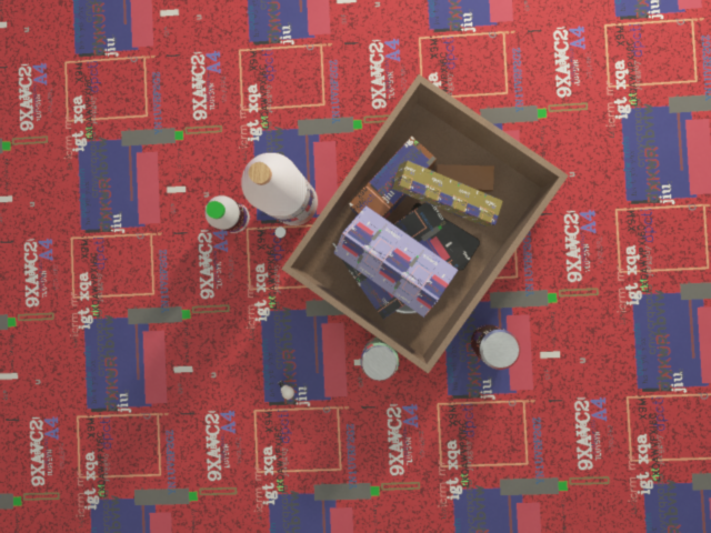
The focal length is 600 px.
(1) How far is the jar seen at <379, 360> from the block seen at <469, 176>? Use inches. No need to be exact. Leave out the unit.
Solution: 15
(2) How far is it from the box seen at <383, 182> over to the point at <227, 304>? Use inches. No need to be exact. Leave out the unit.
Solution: 15
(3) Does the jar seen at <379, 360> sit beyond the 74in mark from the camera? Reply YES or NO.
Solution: NO.
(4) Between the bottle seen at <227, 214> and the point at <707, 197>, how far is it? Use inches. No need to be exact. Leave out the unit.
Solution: 34
